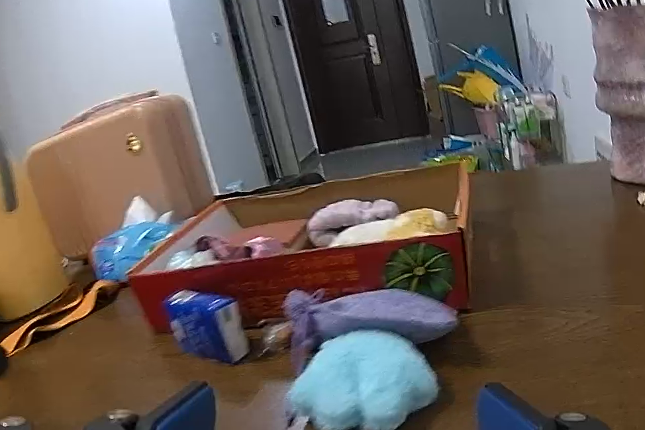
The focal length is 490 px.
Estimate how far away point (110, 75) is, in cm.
279.3
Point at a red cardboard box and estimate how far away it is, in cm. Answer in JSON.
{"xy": [430, 263], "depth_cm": 38.6}
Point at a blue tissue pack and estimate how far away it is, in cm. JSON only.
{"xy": [206, 322], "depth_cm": 39.8}
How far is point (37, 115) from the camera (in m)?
3.004
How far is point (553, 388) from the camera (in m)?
0.295
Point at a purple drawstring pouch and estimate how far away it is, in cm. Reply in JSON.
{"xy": [415, 317], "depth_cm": 33.2}
